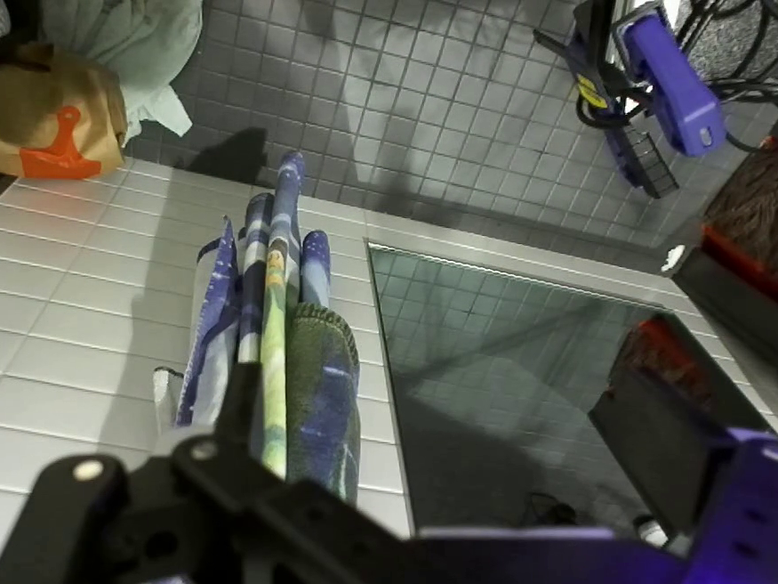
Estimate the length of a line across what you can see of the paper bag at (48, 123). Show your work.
Real span ≈ 21.7 cm
Edges: (48, 44), (48, 178)
Span in pixels = 178 − 44 = 134 px
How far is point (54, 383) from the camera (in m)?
0.722
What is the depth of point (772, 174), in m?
1.250
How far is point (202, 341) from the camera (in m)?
0.661
